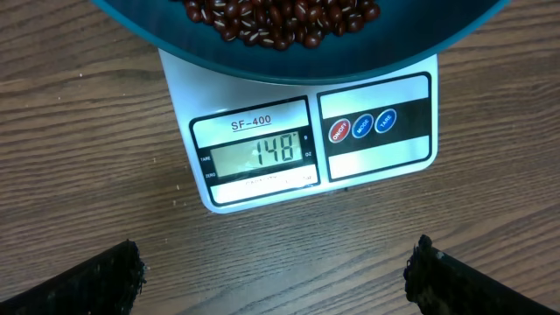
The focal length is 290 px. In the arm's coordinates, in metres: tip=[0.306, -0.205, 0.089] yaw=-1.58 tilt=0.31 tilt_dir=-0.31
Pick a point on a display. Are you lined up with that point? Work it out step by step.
Display: pixel (271, 151)
Going straight down, the gripper lands at: (267, 190)
Gap right in the picture ≈ 0.002 m
Gap up in the picture ≈ 0.025 m
Picture right, in the arm's axes = (cos(yaw), sin(yaw)) = (cos(-1.58), sin(-1.58)) = (-0.009, -1.000)
Picture up, in the arm's axes = (-sin(yaw), cos(yaw)) = (1.000, -0.009)
Move = gap right × picture right + gap up × picture up = 0.002 × (-0.009, -1.000) + 0.025 × (1.000, -0.009) = (0.025, -0.002) m
Target = tip + move = (0.306, -0.205) + (0.025, -0.002) = (0.331, -0.207) m
Length of the move = √(0.025² + (-0.002)²) = 0.025 m
Lined up (within 0.02 m)? 0.025 ≥ 0.02, so no
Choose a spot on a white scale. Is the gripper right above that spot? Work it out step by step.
White scale: pixel (286, 143)
Going straight down, the gripper lands at: (267, 190)
Gap right in the picture ≈ 0.011 m
Gap up in the picture ≈ 0.030 m
Picture right, in the arm's axes = (cos(yaw), sin(yaw)) = (cos(-1.58), sin(-1.58)) = (-0.009, -1.000)
Picture up, in the arm's axes = (-sin(yaw), cos(yaw)) = (1.000, -0.009)
Move = gap right × picture right + gap up × picture up = 0.011 × (-0.009, -1.000) + 0.030 × (1.000, -0.009) = (0.030, -0.011) m
Target = tip + move = (0.306, -0.205) + (0.030, -0.011) = (0.336, -0.216) m
Length of the move = √(0.030² + (-0.011)²) = 0.032 m
Lined up (within 0.02 m)? 0.032 ≥ 0.02, so no
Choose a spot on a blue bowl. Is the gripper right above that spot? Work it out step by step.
Blue bowl: pixel (418, 26)
Going straight down, the gripper lands at: (267, 190)
Gap right in the picture ≈ 0.052 m
Gap up in the picture ≈ 0.080 m
Picture right, in the arm's axes = (cos(yaw), sin(yaw)) = (cos(-1.58), sin(-1.58)) = (-0.009, -1.000)
Picture up, in the arm's axes = (-sin(yaw), cos(yaw)) = (1.000, -0.009)
Move = gap right × picture right + gap up × picture up = 0.052 × (-0.009, -1.000) + 0.080 × (1.000, -0.009) = (0.080, -0.053) m
Target = tip + move = (0.306, -0.205) + (0.080, -0.053) = (0.386, -0.258) m
Length of the move = √(0.080² + (-0.053)²) = 0.096 m
Lined up (within 0.02 m)? 0.096 ≥ 0.02, so no
